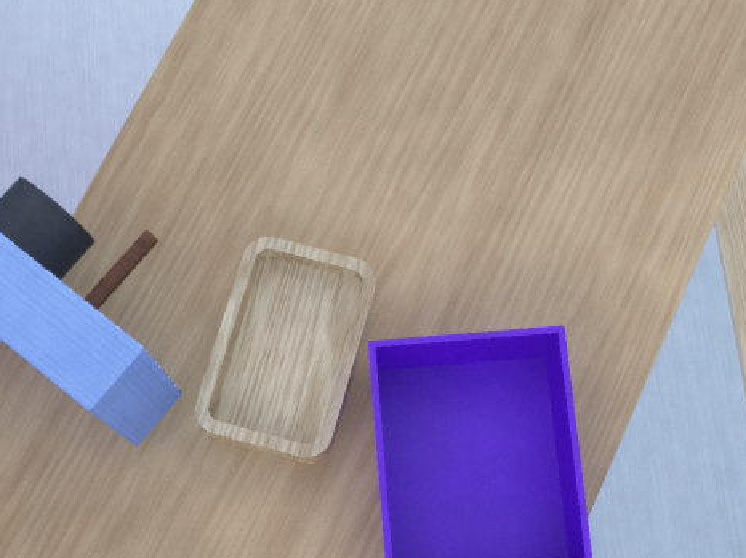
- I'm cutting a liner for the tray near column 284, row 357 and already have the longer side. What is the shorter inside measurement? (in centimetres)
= 4.3
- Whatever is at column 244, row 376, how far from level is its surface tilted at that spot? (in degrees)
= 0
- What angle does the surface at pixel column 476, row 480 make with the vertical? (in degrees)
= 90
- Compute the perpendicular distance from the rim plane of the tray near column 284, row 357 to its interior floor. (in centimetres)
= 1.0
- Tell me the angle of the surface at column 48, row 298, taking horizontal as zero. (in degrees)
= 0
